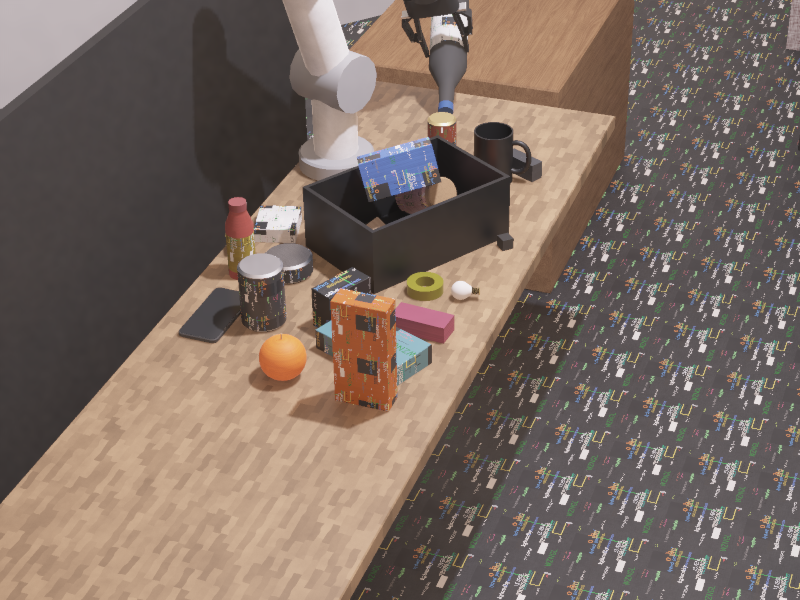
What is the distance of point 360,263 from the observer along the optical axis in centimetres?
276.9

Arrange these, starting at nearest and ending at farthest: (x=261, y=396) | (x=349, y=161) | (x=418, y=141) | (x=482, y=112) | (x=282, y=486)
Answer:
1. (x=282, y=486)
2. (x=261, y=396)
3. (x=418, y=141)
4. (x=349, y=161)
5. (x=482, y=112)

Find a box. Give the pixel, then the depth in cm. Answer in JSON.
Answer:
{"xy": [277, 224], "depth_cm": 291.2}

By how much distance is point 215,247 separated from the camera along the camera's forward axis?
3.253 m

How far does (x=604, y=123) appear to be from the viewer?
3275 millimetres

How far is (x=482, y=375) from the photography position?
3.681 m

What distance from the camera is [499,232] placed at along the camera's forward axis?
9.517ft

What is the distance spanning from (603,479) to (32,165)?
55.38 inches

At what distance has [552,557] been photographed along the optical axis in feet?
10.427

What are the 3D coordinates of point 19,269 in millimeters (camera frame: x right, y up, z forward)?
(-594, 48, 2569)

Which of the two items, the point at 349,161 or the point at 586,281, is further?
the point at 586,281

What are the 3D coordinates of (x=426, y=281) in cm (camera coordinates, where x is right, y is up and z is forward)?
(4.5, 3.1, 278.3)

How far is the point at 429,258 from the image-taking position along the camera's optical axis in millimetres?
2816

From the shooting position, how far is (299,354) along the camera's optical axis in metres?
2.536

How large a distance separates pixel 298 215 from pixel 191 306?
301 mm

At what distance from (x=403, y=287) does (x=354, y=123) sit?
433 mm

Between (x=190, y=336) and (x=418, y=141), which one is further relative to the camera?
(x=418, y=141)

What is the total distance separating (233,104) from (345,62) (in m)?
0.330

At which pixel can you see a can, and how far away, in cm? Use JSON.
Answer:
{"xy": [294, 261], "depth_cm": 279.4}
